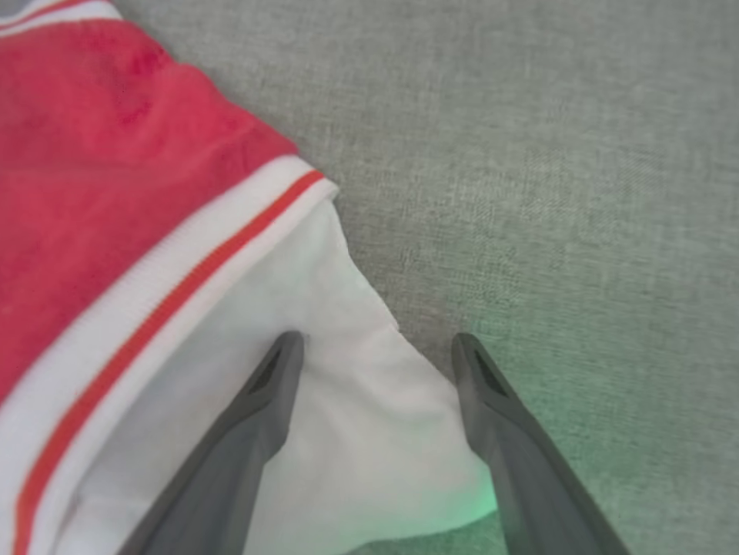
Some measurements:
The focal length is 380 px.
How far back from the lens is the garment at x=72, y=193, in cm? 11.2 cm
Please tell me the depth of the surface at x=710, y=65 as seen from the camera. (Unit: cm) 12.9 cm
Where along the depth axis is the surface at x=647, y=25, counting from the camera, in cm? 13.3 cm
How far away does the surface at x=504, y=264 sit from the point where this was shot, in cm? 11.9 cm
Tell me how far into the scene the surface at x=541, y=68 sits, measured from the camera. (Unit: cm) 13.0 cm
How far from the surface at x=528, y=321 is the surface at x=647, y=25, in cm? 11.3 cm
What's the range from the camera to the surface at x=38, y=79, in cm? 12.6 cm
